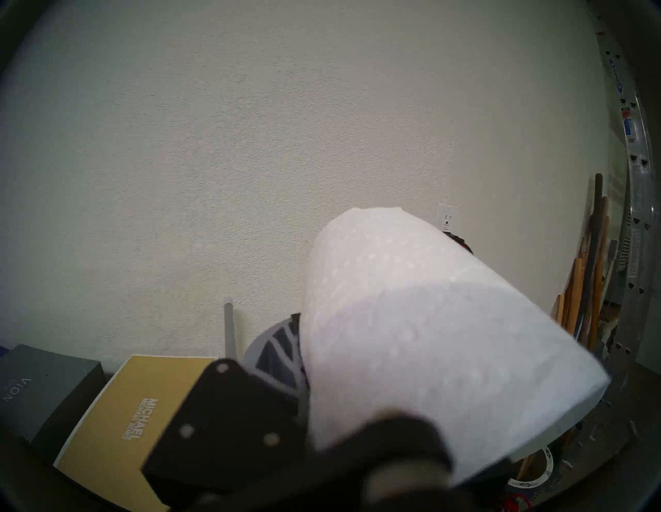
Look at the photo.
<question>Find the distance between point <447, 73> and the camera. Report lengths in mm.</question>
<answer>488 mm.</answer>
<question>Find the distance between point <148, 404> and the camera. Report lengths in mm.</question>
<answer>252 mm.</answer>
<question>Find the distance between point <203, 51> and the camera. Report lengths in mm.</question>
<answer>338 mm.</answer>
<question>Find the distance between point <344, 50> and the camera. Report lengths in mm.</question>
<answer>408 mm.</answer>
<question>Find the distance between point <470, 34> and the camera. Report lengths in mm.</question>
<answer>483 mm.</answer>
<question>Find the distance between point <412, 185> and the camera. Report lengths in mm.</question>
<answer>522 mm.</answer>
